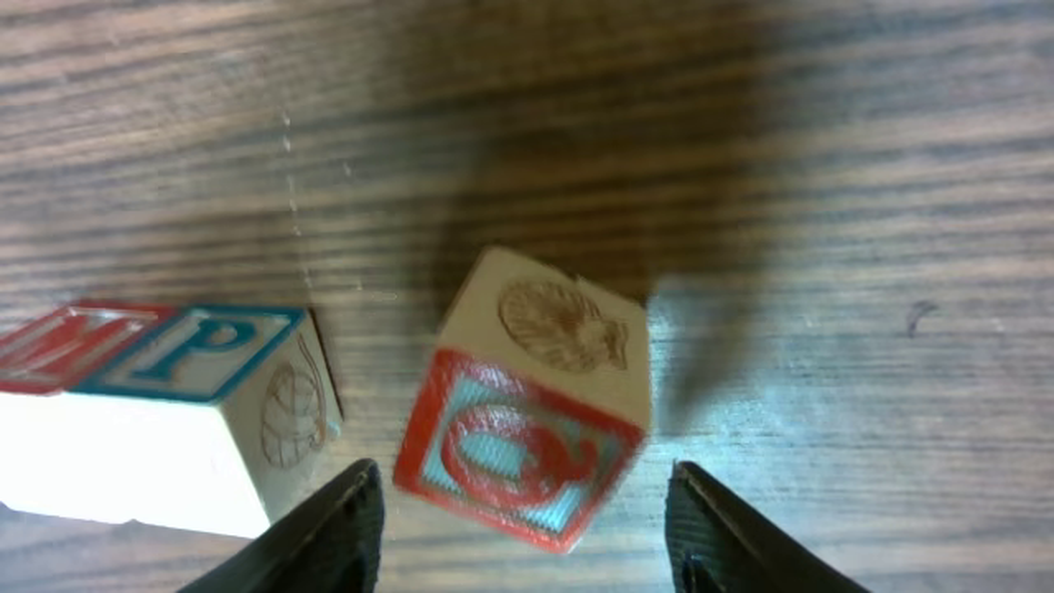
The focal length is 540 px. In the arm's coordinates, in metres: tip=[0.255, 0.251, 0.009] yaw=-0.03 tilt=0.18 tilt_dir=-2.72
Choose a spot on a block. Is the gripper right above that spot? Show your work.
Block: at (529, 422)
Where the gripper would land: (535, 424)
Gap right in the image ~ 0.002 m
Gap up in the image ~ 0.026 m
Image right, in the arm's axes = (cos(yaw), sin(yaw)) = (cos(-0.03), sin(-0.03)) = (1.000, -0.030)
Image up, in the arm's axes = (-sin(yaw), cos(yaw)) = (0.030, 1.000)
Move = gap right * image right + gap up * image up = 0.002 * (1.000, -0.030) + 0.026 * (0.030, 1.000) = (0.003, 0.026) m
New position = tip + move = (0.255, 0.251) + (0.003, 0.026) = (0.258, 0.277) m
Length of the move = sqrt(0.003**2 + 0.026**2) = 0.026 m
Lined up (within 0.02 m)? 0.026 >= 0.02, so no
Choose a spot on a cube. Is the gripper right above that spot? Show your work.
Cube: at (170, 412)
Where the gripper would land: (535, 424)
Gap right in the image ~ -0.054 m
Gap up in the image ~ 0.019 m
Image right, in the arm's axes = (cos(yaw), sin(yaw)) = (cos(-0.03), sin(-0.03)) = (1.000, -0.030)
Image up, in the arm's axes = (-sin(yaw), cos(yaw)) = (0.030, 1.000)
Move = gap right * image right + gap up * image up = -0.054 * (1.000, -0.030) + 0.019 * (0.030, 1.000) = (-0.053, 0.021) m
New position = tip + move = (0.255, 0.251) + (-0.053, 0.021) = (0.202, 0.272) m
Length of the move = sqrt((-0.053)**2 + 0.021**2) = 0.057 m
Lined up (within 0.02 m)? 0.057 >= 0.02, so no
